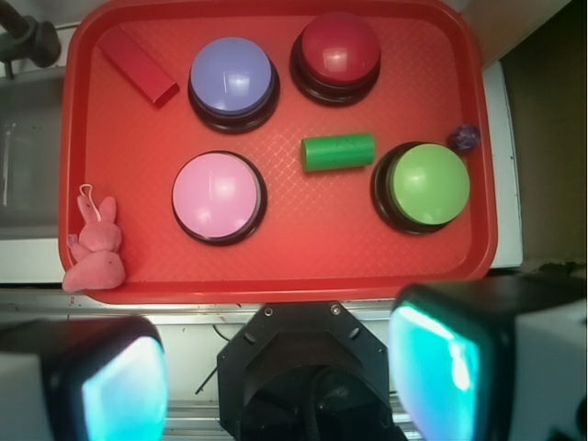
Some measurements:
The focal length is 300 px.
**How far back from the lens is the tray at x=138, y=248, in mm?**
281 mm

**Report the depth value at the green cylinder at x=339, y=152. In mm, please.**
261 mm

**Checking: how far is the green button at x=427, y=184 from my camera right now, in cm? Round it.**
25 cm

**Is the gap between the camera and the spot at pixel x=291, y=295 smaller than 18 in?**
yes

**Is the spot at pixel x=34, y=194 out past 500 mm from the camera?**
no

